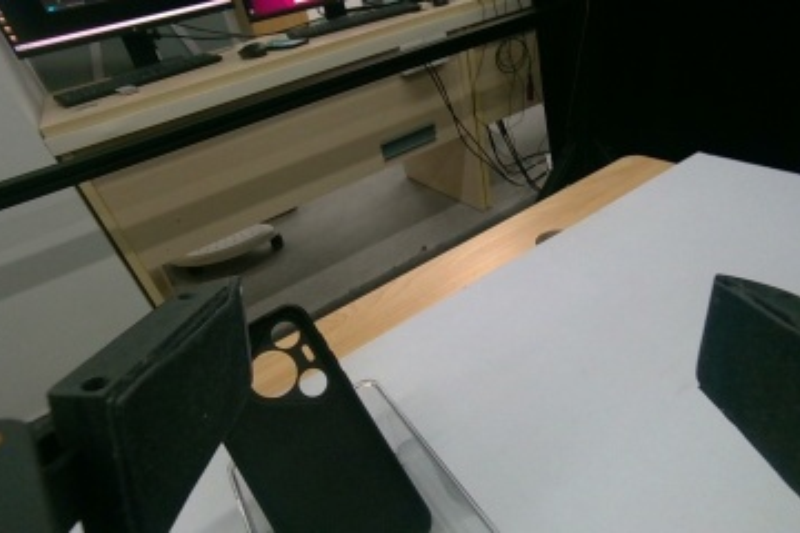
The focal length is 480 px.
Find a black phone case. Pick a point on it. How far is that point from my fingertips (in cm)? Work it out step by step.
Where the fingertips would meet: at (462, 298), depth ≈ 11.4 cm
Black phone case: at (330, 483), depth ≈ 28.5 cm
Forward = object depth - fingertip depth = 28.5 - 11.4 = 17.1 cm
Right of the fingertips ≈ -6.4 cm
Down from the fingertips ≈ 12.1 cm
Total distance = √(forward² + right² + down²) = √(17.1² + (-6.4)² + 12.1²) = 21.9 cm
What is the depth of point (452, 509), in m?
0.307
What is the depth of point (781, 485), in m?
0.281
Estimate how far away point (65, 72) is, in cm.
161.8
